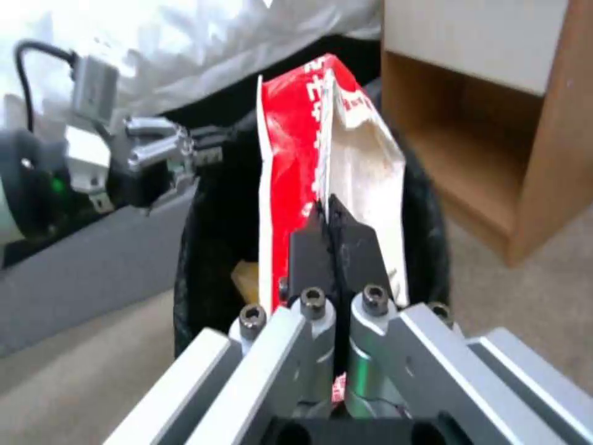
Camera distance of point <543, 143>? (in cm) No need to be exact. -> From the viewpoint of this photo, point <543, 143> is 49 centimeters away.
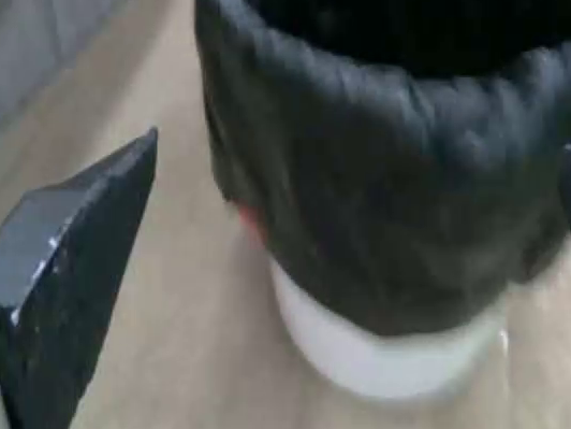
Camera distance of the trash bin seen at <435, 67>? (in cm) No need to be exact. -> From the viewpoint of this photo, the trash bin seen at <435, 67> is 45 centimeters away.
